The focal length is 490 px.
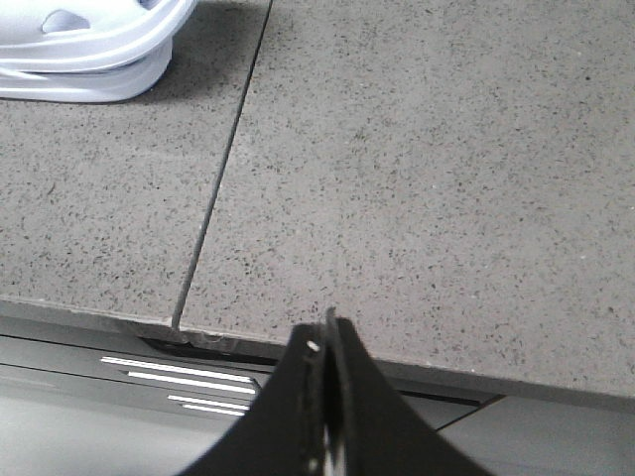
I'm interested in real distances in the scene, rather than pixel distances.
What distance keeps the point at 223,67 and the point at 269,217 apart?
130 millimetres

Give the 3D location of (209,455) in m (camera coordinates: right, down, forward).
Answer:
(-0.014, 0.031, 0.066)

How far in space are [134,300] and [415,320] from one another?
0.155 meters

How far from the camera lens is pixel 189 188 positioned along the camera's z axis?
308 millimetres

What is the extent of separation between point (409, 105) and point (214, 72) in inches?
5.54

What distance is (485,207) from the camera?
0.973 ft

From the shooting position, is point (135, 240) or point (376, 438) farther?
point (135, 240)

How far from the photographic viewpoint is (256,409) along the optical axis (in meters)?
0.078

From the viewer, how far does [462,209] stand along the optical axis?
296mm

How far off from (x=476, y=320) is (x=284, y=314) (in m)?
0.104

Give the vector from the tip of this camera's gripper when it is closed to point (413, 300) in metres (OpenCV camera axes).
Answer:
(0.051, 0.009, 0.153)

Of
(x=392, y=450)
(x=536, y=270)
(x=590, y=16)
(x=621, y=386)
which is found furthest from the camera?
(x=590, y=16)

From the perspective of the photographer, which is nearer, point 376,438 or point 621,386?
point 376,438

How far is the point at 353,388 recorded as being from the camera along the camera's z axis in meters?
0.083

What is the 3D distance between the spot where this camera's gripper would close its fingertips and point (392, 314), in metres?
0.156

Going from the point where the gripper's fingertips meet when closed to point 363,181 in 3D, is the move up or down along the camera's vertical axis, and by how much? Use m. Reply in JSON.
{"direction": "up", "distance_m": 0.060}

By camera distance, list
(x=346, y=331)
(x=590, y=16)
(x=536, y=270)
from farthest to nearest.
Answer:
1. (x=590, y=16)
2. (x=536, y=270)
3. (x=346, y=331)

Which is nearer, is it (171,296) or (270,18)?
(171,296)

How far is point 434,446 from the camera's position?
0.218 ft

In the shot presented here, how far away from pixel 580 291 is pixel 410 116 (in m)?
0.150

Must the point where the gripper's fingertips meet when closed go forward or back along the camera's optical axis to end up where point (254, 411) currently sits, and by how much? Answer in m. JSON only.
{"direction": "back", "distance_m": 0.039}

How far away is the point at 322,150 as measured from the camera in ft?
1.049

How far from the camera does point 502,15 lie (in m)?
0.377

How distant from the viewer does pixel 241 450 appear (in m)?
0.067

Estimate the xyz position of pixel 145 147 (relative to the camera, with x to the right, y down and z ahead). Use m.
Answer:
(-0.111, -0.052, 0.324)

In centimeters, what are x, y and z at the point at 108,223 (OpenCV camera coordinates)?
(-12.4, -0.2, 29.7)

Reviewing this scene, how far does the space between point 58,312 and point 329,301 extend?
154 mm
